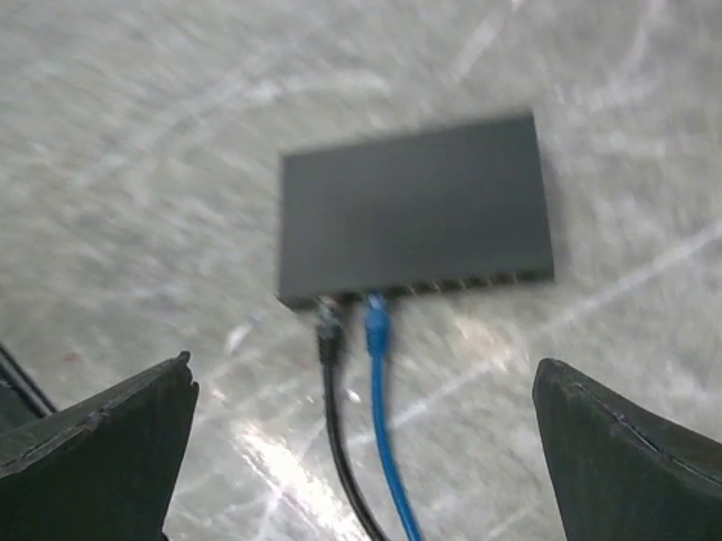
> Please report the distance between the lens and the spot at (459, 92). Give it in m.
0.403 metres
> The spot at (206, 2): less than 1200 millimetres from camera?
Yes
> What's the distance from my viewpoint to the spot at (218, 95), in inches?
18.2 inches
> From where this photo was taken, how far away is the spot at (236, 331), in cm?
38.7 centimetres
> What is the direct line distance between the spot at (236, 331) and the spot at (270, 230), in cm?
7.1 centimetres
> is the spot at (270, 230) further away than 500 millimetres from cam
No
